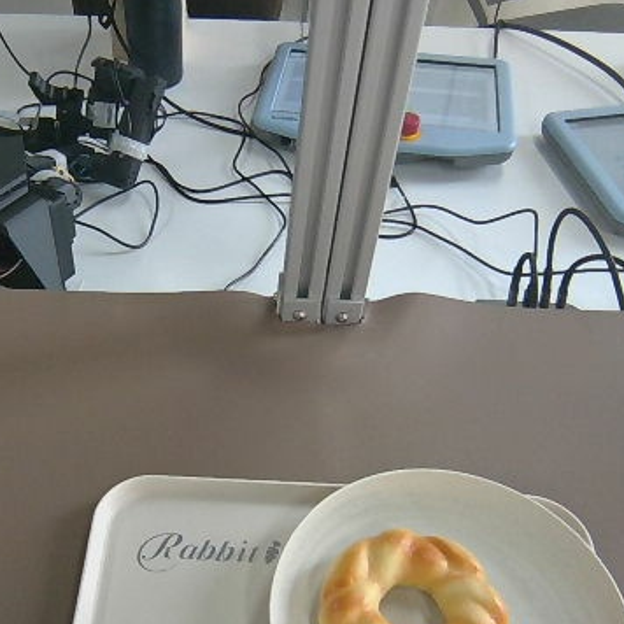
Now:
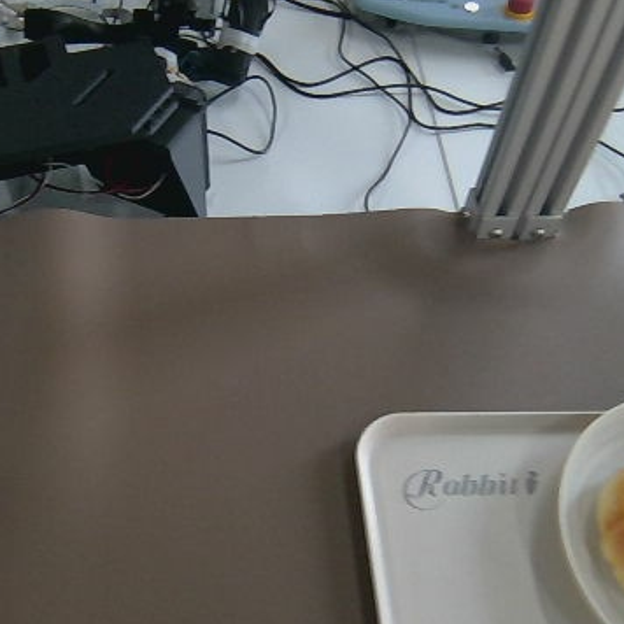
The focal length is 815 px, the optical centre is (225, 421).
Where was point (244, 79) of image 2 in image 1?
[135, 183]
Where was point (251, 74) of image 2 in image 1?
[142, 179]
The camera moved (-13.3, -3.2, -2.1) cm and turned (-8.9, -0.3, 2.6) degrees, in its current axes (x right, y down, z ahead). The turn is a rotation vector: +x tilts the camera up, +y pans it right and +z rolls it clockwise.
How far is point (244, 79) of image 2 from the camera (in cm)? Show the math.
In image 1: (135, 183)
Lens distortion: small
Without the rotation = (135, 183) rotated by (8.9, 0.3, -2.6) degrees = (120, 43)
Parallax in x = 120 - 244 = -124 px
Pixels from centre = 120 - 225 = -105 px
Depth = (focal length * move right - pixels from centre * move ahead) / parallax = (815 * (-13.3) - (-105) * (-2.1)) / (-124) = (-10839.5 - 220.5) / (-124) = -11060 / (-124) = 89.2 cm
